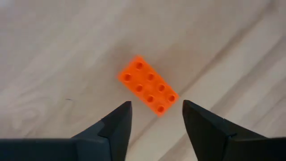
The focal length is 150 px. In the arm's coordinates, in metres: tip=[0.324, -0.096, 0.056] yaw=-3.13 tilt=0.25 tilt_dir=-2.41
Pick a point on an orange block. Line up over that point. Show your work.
Orange block: pixel (148, 85)
Where the gripper would land: (146, 93)
Offset right in the picture ≈ 0.002 m
Offset up in the picture ≈ 0.009 m
Picture right, in the arm's axes = (cos(yaw), sin(yaw)) = (cos(-3.13), sin(-3.13)) = (-1.000, -0.012)
Picture up, in the arm's axes = (-sin(yaw), cos(yaw)) = (0.012, -1.000)
Move = offset right · picture right + offset up · picture up = 0.002 · (-1.000, -0.012) + 0.009 · (0.012, -1.000) = (-0.002, -0.009) m
New position = tip + move = (0.324, -0.096) + (-0.002, -0.009) = (0.322, -0.105) m
Distance to move = √((-0.002)² + (-0.009)²) = 0.009 m
Already lined up (within 0.02 m)? 0.009 < 0.02, so yes
